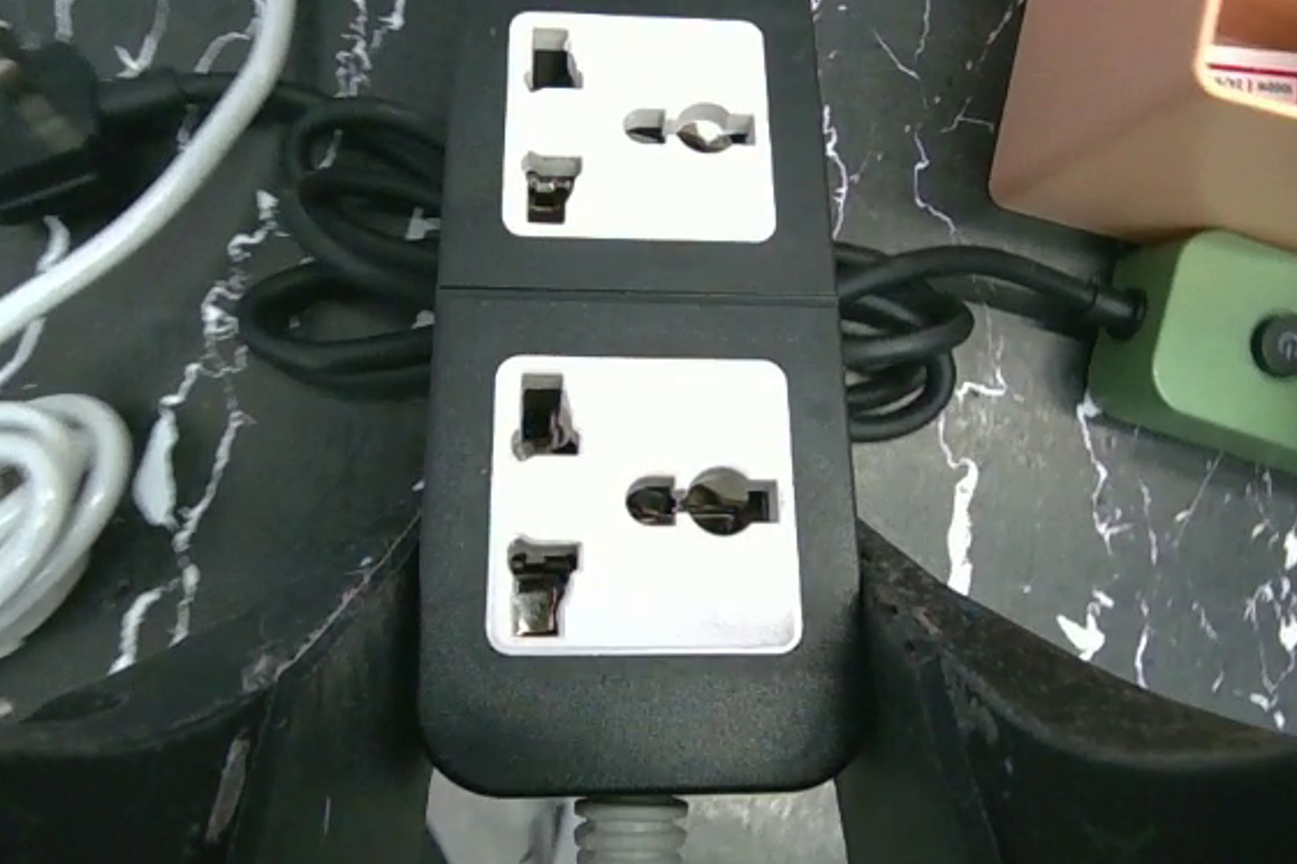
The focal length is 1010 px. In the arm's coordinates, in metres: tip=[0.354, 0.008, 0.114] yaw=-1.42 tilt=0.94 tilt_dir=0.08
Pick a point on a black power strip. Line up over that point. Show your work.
Black power strip: pixel (642, 668)
Where the gripper would land: (632, 513)
Offset right in the image ≈ -0.003 m
Offset up in the image ≈ -0.014 m
Image right, in the arm's axes = (cos(yaw), sin(yaw)) = (cos(-1.42), sin(-1.42)) = (0.150, -0.989)
Image up, in the arm's axes = (-sin(yaw), cos(yaw)) = (0.989, 0.150)
Move = offset right · image right + offset up · image up = -0.003 · (0.150, -0.989) + (-0.014) · (0.989, 0.150) = (-0.014, 0.001) m
New position = tip + move = (0.354, 0.008) + (-0.014, 0.001) = (0.340, 0.009) m
Length of the move = √((-0.014)² + 0.001²) = 0.014 m
Lined up to begin with (within 0.02 m)? 0.014 < 0.02, so yes
